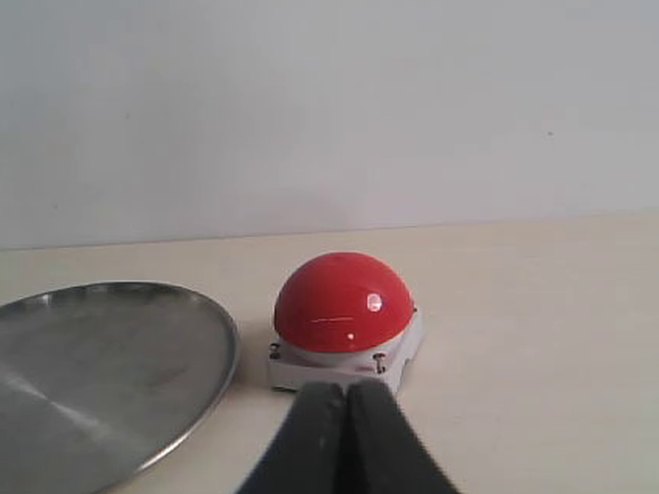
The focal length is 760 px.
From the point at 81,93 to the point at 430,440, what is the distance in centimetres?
44.5

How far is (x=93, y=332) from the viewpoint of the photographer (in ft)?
1.920

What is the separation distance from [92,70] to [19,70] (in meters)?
0.066

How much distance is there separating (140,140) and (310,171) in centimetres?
15.8

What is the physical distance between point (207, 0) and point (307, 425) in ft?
1.904

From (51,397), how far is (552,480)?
32.2cm

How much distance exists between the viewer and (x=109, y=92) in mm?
677

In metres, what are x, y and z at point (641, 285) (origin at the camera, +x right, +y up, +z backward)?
(0.230, -0.028, -0.564)

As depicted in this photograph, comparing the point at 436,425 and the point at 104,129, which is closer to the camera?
the point at 436,425

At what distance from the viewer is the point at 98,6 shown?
0.640 m

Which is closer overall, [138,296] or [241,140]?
[138,296]

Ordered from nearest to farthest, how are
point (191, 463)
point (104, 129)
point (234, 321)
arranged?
point (191, 463), point (234, 321), point (104, 129)

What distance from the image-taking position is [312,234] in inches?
28.33

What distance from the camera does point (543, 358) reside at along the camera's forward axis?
49.5 centimetres

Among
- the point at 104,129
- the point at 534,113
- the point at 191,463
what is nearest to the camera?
the point at 191,463

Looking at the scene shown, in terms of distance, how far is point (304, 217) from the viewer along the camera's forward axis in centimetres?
71.6

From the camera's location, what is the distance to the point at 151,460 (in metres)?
0.427

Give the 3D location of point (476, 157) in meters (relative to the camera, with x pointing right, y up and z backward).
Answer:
(0.129, 0.079, -0.666)

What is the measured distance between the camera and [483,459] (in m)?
0.418

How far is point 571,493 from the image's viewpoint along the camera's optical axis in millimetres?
390

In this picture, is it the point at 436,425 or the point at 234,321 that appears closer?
the point at 436,425

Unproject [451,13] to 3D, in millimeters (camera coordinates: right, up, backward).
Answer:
(98, 188, -607)

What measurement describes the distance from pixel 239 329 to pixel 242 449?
5.47 inches
